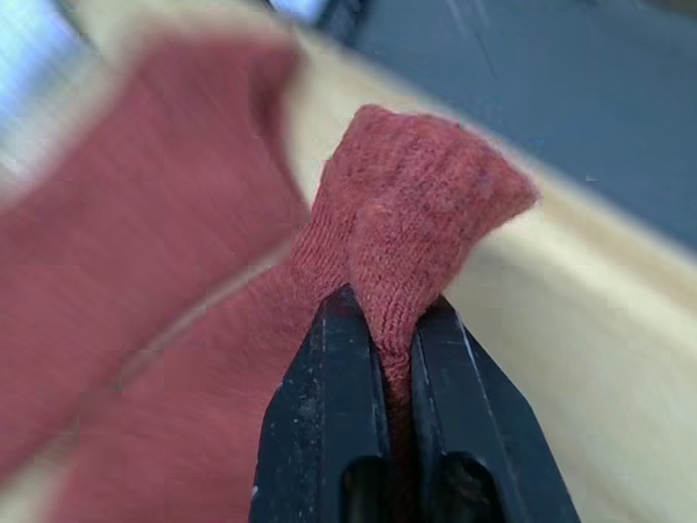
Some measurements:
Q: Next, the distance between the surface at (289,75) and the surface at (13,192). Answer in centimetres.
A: I get 10.0 cm.
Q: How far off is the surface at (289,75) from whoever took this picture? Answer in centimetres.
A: 16.7 cm from the camera.
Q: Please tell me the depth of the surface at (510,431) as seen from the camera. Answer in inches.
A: Around 2.5 in.
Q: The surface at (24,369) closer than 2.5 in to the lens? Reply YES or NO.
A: NO
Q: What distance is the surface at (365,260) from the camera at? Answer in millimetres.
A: 80 mm or so.
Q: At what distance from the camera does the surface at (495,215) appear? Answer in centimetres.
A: I'd estimate 8.4 cm.
